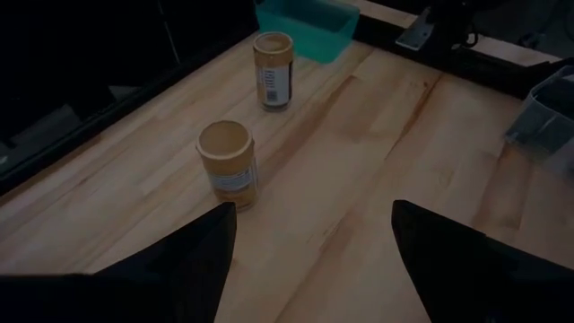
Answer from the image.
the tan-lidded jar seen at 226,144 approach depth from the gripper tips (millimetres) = 194
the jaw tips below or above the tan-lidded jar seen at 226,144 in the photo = below
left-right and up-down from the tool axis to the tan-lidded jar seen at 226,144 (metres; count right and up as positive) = [-0.076, -0.028]
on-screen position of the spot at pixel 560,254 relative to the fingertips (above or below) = below
